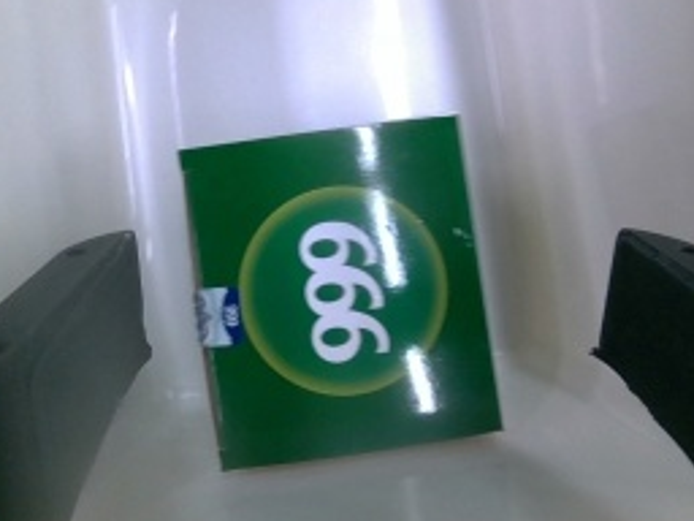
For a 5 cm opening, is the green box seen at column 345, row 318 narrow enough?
nope

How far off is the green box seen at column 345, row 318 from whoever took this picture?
15.2 cm

